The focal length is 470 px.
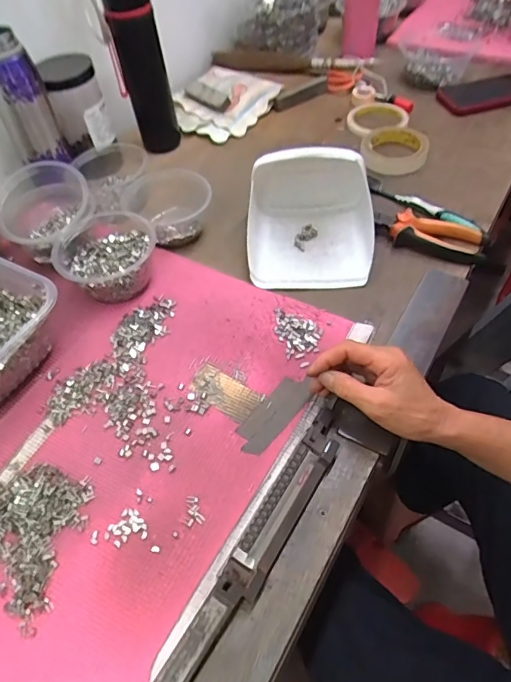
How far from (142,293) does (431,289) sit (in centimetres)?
33.7

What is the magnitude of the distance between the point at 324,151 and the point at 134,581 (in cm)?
50.7

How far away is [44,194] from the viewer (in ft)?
2.04

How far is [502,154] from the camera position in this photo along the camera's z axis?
0.71 metres

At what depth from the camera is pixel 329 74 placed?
0.89 meters

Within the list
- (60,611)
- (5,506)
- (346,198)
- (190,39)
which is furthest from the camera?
(190,39)

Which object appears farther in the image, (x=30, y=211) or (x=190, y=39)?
(x=190, y=39)

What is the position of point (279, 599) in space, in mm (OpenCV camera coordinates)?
(19, 204, 375)

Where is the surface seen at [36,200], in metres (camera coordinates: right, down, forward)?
(-0.285, -0.182, 0.616)

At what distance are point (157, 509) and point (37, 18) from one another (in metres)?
0.65

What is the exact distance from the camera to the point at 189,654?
0.34m

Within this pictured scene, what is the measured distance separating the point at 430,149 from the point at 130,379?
1.809 feet

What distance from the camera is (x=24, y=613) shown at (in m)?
0.37

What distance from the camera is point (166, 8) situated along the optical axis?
1.02 metres

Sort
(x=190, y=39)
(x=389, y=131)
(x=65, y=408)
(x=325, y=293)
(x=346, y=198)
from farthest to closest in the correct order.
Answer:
1. (x=190, y=39)
2. (x=389, y=131)
3. (x=346, y=198)
4. (x=325, y=293)
5. (x=65, y=408)

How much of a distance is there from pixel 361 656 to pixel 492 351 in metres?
0.75

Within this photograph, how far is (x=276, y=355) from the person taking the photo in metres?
0.50

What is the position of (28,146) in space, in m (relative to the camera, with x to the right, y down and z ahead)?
(-0.309, -0.265, 0.647)

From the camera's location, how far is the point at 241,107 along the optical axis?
0.79 m

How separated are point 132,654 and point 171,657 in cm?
3.6

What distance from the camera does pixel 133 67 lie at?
686mm

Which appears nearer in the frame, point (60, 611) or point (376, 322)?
point (60, 611)

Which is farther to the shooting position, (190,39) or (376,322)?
(190,39)
